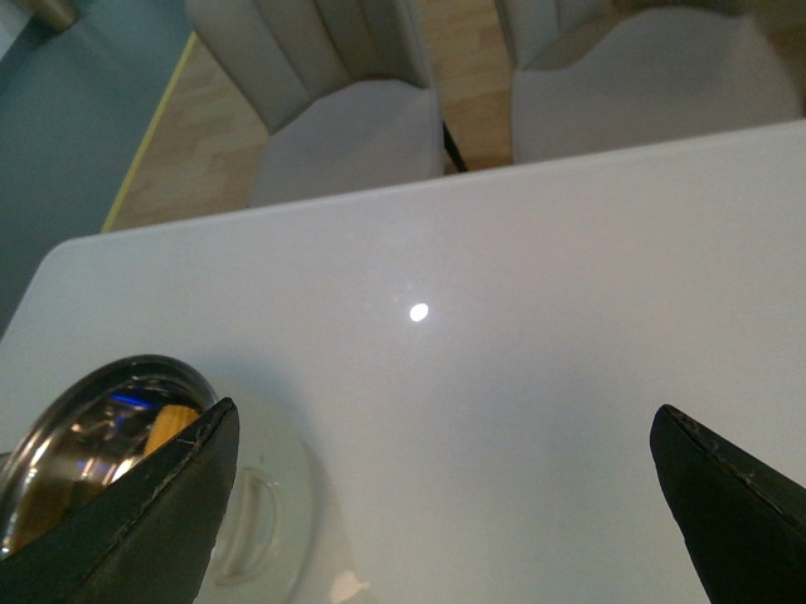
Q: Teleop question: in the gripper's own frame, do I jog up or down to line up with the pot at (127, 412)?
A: Down
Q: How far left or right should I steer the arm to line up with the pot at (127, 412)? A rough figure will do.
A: Left 26 cm
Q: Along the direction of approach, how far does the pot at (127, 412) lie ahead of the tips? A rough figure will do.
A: 26 cm
